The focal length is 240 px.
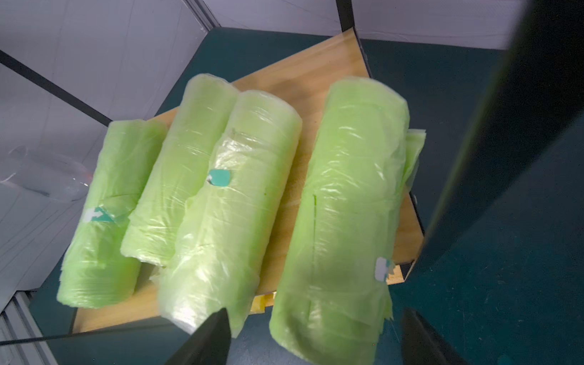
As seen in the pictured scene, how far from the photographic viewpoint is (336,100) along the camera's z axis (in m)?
0.139

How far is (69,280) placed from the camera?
17.2 centimetres

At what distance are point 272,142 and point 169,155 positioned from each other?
3.22 inches

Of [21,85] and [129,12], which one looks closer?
[21,85]

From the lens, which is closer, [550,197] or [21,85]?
[550,197]

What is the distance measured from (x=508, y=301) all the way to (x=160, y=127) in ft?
1.285

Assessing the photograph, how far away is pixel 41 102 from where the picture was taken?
0.503 metres

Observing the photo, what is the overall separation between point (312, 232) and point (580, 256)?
31.6 cm

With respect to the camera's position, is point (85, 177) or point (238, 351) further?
point (85, 177)

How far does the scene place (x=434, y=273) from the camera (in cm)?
27.4

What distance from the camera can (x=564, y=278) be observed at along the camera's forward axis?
8.99 inches

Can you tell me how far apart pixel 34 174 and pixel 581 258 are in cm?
70.4

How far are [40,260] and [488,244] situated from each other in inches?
32.95

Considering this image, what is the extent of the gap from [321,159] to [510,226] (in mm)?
278

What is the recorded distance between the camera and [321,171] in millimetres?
128

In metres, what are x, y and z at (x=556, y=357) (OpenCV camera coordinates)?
(0.255, 0.157, 0.210)

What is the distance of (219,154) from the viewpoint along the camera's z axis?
0.509 ft

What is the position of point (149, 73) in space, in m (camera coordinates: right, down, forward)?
(-0.352, -0.252, 0.630)

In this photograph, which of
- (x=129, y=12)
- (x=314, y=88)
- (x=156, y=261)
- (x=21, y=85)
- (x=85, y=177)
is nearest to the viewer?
(x=156, y=261)

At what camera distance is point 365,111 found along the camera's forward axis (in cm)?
13.0

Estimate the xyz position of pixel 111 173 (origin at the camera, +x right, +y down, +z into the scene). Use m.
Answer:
(-0.144, -0.006, 0.202)

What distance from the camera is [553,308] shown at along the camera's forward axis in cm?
22.3

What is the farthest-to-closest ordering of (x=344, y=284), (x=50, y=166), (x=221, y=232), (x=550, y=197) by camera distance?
(x=50, y=166) → (x=550, y=197) → (x=221, y=232) → (x=344, y=284)
